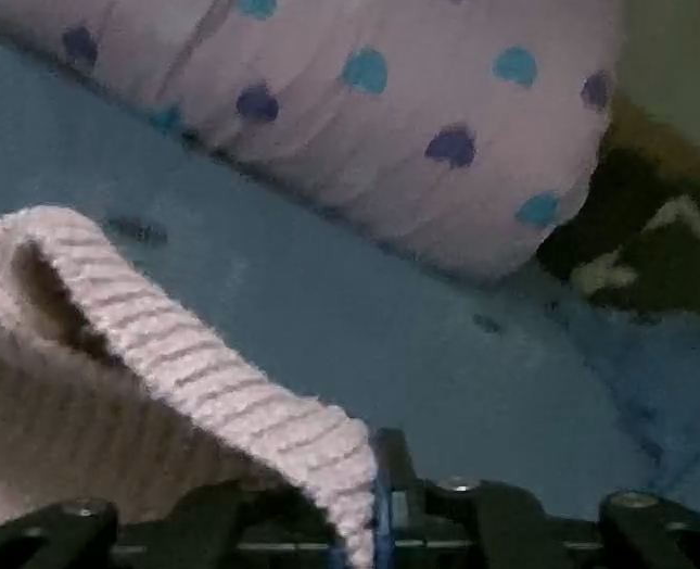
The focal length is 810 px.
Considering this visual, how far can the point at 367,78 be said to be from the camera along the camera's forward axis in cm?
70.3

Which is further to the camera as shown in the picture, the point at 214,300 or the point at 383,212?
the point at 383,212

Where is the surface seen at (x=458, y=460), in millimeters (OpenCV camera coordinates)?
(68, 111, 500)

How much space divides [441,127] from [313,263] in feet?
0.564

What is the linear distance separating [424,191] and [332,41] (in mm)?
160

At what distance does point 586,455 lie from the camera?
602 mm

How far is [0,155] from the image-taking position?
545mm

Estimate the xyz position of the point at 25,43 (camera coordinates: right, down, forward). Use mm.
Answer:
(-326, -240, 742)

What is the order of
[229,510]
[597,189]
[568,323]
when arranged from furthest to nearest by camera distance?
[597,189] > [568,323] > [229,510]

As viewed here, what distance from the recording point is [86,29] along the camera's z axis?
2.344 ft

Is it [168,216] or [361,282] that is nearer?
[168,216]

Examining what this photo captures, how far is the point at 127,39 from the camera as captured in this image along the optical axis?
2.338 ft

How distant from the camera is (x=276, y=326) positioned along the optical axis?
0.542m

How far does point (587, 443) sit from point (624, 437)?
0.073 m

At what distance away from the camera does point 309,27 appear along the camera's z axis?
27.47 inches

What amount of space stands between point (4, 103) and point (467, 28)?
1.353ft

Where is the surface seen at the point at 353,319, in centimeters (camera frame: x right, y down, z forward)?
(0.2, 2.7, 61.3)

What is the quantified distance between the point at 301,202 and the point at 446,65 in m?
0.195

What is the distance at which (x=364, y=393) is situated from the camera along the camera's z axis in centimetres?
52.0

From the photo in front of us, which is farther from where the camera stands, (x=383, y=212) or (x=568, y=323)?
(x=568, y=323)

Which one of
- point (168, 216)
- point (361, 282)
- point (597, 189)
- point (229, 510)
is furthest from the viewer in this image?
point (597, 189)

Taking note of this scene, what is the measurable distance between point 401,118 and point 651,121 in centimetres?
69.7

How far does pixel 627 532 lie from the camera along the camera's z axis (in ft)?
0.274
